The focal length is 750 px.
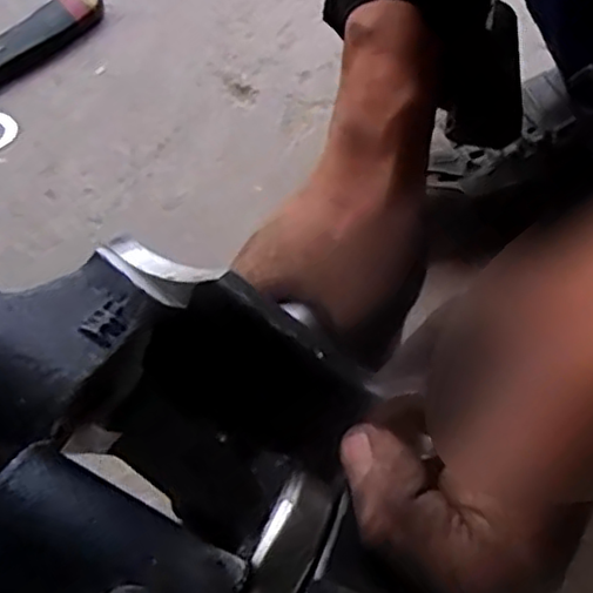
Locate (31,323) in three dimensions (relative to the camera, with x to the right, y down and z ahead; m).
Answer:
(-0.074, 0.007, 0.216)

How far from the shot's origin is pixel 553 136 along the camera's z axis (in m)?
0.441

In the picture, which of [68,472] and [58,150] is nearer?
[68,472]

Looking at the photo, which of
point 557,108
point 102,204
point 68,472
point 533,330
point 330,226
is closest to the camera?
point 68,472

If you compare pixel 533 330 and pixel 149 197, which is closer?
pixel 533 330

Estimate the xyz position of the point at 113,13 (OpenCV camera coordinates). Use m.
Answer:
(-0.152, -0.235, 0.612)

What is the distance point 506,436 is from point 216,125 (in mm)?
378

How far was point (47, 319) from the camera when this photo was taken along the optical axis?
0.221 metres

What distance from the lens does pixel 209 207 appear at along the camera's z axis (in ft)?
1.639

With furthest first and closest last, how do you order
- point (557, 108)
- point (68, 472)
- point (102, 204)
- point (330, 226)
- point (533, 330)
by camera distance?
1. point (102, 204)
2. point (557, 108)
3. point (330, 226)
4. point (533, 330)
5. point (68, 472)

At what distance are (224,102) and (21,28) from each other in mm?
170

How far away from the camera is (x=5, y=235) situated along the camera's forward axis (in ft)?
1.591

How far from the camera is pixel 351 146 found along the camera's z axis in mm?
298

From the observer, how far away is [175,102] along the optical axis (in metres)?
0.554

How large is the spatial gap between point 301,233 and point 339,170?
0.030 metres

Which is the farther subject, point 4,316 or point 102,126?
point 102,126

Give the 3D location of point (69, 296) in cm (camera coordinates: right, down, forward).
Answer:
(-6.8, -0.1, 23.1)

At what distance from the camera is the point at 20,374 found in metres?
0.204

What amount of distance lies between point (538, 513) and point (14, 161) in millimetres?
428

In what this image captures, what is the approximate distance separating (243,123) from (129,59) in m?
0.117

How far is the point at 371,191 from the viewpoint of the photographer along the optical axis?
0.958 feet

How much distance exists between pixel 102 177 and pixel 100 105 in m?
0.076

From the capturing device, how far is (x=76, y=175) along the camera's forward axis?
0.514 m
